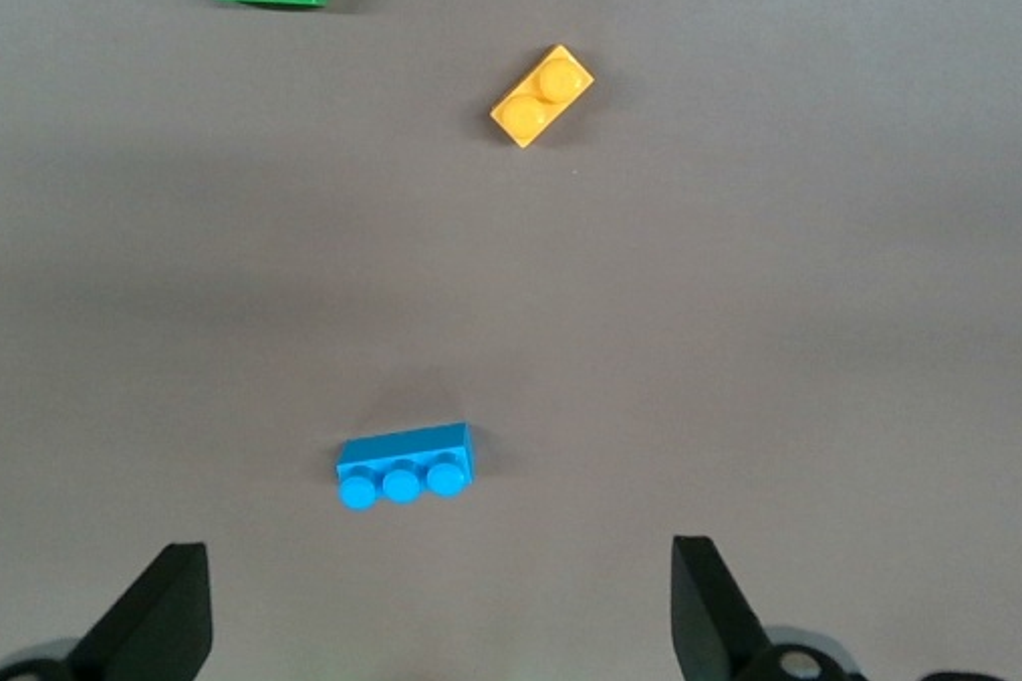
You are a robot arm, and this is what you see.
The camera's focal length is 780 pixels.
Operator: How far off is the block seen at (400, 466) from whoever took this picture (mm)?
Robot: approx. 559 millimeters
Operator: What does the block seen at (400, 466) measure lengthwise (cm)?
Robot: approx. 9.9 centimeters
